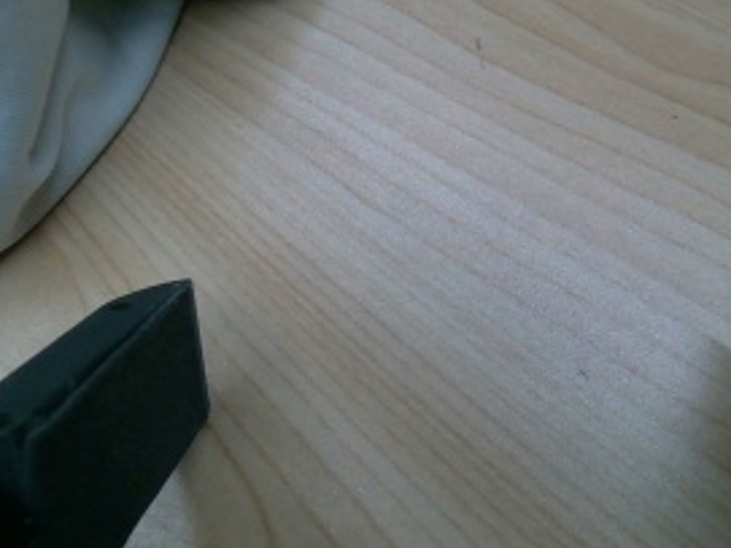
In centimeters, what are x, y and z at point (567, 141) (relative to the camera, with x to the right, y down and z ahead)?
(4.2, -2.7, 11.7)

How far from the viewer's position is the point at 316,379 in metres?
0.101

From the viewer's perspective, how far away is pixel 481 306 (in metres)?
0.104

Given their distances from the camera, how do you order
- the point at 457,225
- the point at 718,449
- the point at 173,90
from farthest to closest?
the point at 173,90 > the point at 457,225 > the point at 718,449

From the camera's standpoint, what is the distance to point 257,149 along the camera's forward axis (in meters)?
0.123

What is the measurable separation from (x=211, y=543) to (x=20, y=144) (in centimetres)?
7.2

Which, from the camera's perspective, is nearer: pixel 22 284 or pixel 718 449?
pixel 718 449

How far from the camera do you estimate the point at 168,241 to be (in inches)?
4.55

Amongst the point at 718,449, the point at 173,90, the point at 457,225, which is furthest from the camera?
the point at 173,90

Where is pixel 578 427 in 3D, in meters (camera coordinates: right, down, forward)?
(0.035, 0.025, 0.093)

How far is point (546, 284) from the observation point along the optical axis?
0.104m

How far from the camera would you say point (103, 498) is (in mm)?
65

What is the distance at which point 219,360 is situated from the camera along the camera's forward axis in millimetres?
105

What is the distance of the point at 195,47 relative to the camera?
5.42 inches

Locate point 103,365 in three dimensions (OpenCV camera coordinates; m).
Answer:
(-0.027, 0.010, 0.066)

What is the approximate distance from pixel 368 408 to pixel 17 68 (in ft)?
0.257

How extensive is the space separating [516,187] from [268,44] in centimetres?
6.7

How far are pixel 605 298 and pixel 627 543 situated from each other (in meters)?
0.040

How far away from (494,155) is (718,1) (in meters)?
0.073

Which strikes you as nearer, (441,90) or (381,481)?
(381,481)

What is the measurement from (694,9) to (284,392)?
127 mm

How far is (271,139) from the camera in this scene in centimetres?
12.4

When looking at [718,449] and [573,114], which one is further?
[573,114]
